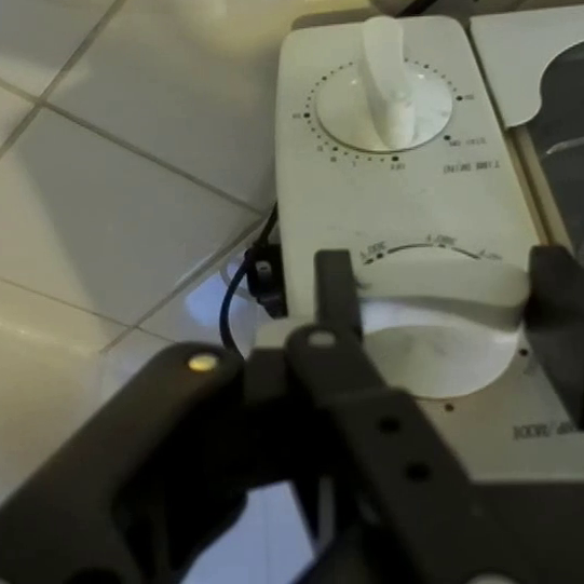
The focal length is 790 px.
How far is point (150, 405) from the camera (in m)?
0.108
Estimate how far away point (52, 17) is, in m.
0.277
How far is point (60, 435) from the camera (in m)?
0.410
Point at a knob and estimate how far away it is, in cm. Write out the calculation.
Position in the image: (384, 102)
Edge pixels: (350, 69), (443, 129)
Size in pixels = sqrt((443 - 350)**2 + (129 - 69)**2) = 111 px
Actual size ~ 3.1 cm
Depth = focal length * actual size / size in pixels = 790 * 3.1 / 111 = 22.1 cm
